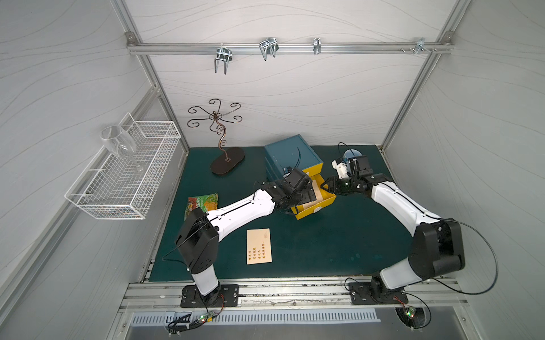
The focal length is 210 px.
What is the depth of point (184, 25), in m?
0.78
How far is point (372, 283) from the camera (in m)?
0.69
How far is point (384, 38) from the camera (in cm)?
82.6
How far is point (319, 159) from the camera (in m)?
0.89
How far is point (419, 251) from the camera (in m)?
0.46
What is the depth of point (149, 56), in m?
0.86
